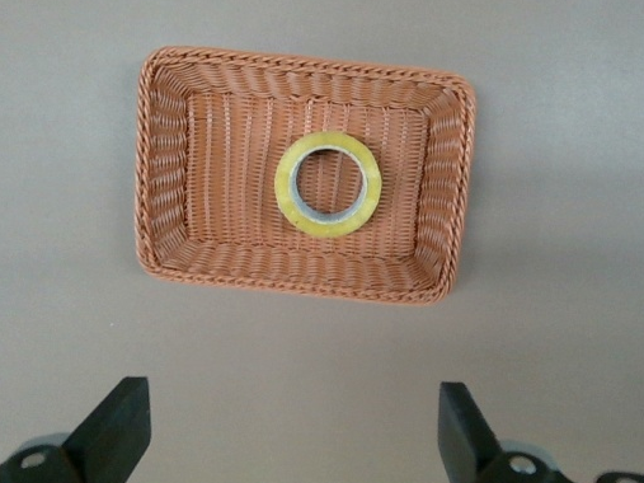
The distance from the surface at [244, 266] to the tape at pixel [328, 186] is 132 mm.
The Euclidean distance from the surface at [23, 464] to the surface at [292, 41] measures 512 mm.
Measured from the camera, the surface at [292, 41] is 540 mm away.
